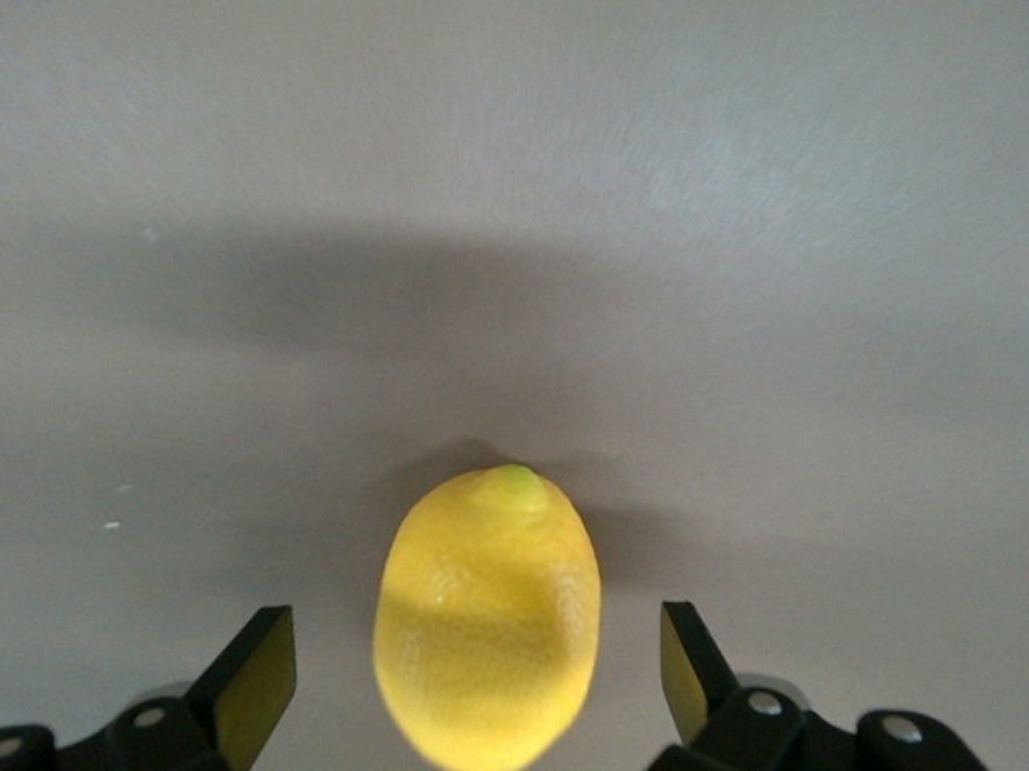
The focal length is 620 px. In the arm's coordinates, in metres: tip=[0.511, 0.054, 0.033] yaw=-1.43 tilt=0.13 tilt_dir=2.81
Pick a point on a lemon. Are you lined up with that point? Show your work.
Lemon: pixel (487, 619)
Where the gripper would land: (477, 614)
Gap right in the image ≈ 0.004 m
Gap up in the image ≈ 0.006 m
Image right, in the arm's axes = (cos(yaw), sin(yaw)) = (cos(-1.43), sin(-1.43)) = (0.140, -0.990)
Image up, in the arm's axes = (-sin(yaw), cos(yaw)) = (0.990, 0.140)
Move = gap right × image right + gap up × image up = 0.004 × (0.140, -0.990) + 0.006 × (0.990, 0.140) = (0.006, -0.003) m
Goal = tip + move = (0.511, 0.054) + (0.006, -0.003) = (0.517, 0.051) m
Length of the move = √(0.006² + (-0.003)²) = 0.007 m
Lined up (within 0.02 m)? 0.007 < 0.02, so yes
